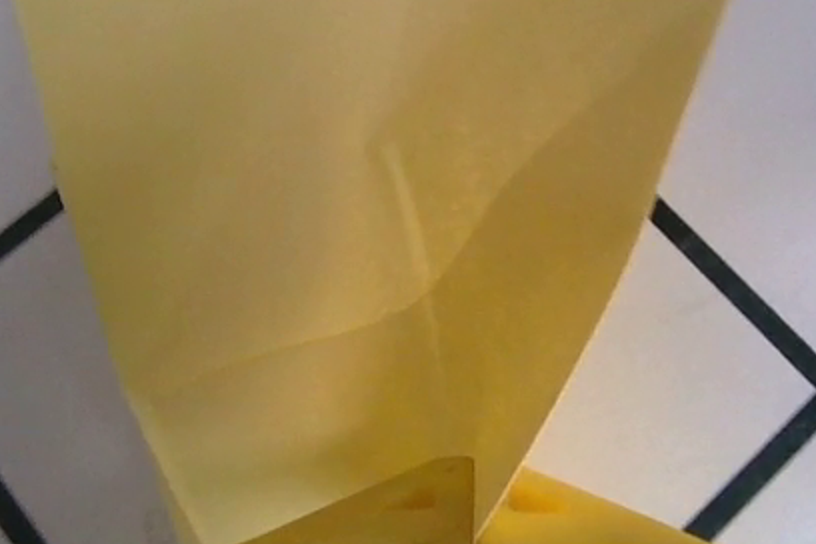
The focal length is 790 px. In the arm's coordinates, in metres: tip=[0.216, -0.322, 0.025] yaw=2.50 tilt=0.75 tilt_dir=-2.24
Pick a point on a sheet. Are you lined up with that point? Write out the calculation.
Sheet: pixel (363, 91)
Going straight down, the gripper lands at: (463, 494)
Gap right in the image ≈ -0.016 m
Gap up in the image ≈ 0.059 m
Image right, in the arm's axes = (cos(yaw), sin(yaw)) = (cos(2.50), sin(2.50)) = (-0.801, 0.598)
Image up, in the arm's axes = (-sin(yaw), cos(yaw)) = (-0.598, -0.801)
Move = gap right · image right + gap up · image up = -0.016 · (-0.801, 0.598) + 0.059 · (-0.598, -0.801) = (-0.022, -0.057) m
Target = tip + move = (0.216, -0.322) + (-0.022, -0.057) = (0.194, -0.379) m
Length of the move = √((-0.022)² + (-0.057)²) = 0.061 m
Lined up (within 0.02 m)? 0.061 ≥ 0.02, so no
